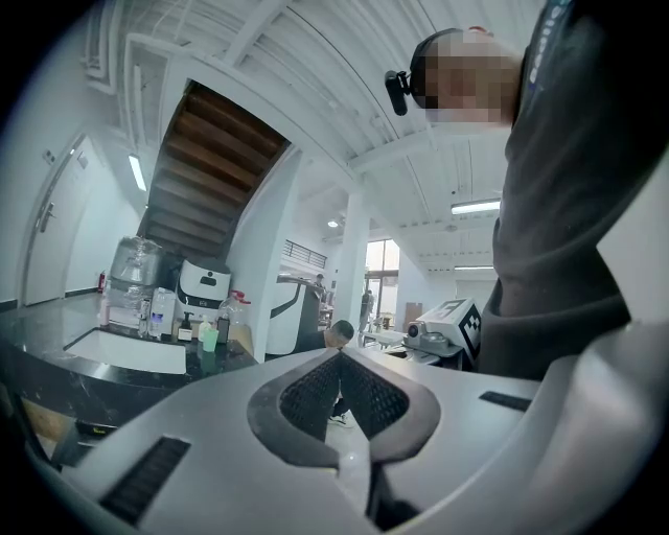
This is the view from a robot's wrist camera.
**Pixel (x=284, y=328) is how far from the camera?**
1.53 meters

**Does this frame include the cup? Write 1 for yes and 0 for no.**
1

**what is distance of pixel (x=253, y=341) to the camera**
1.10 meters

